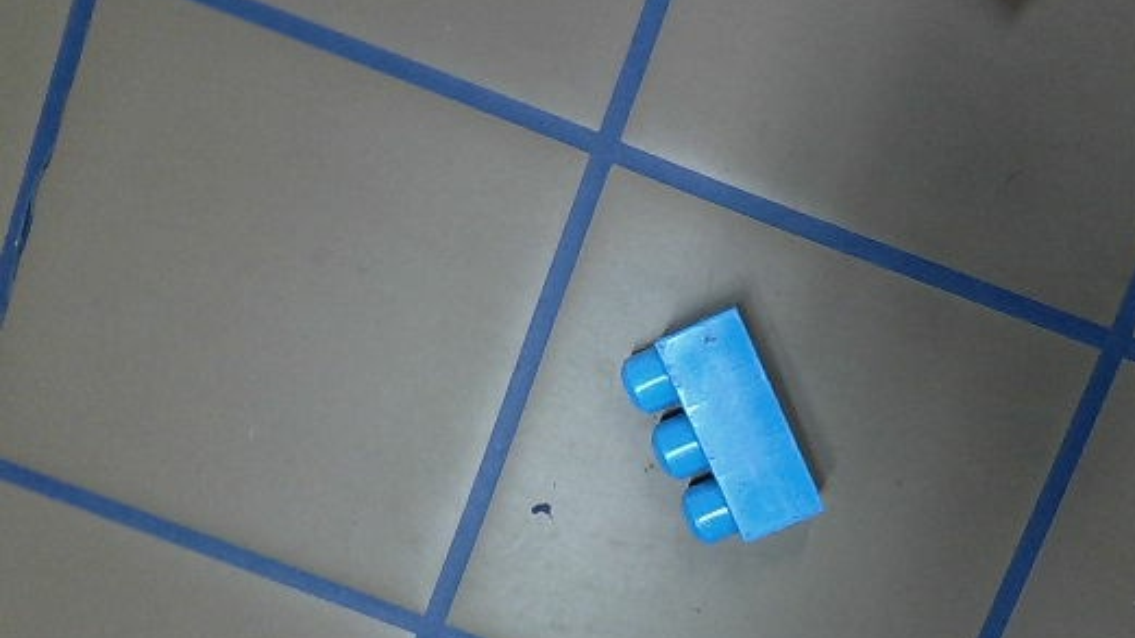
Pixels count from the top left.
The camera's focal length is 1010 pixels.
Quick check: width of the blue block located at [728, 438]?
0.06 m

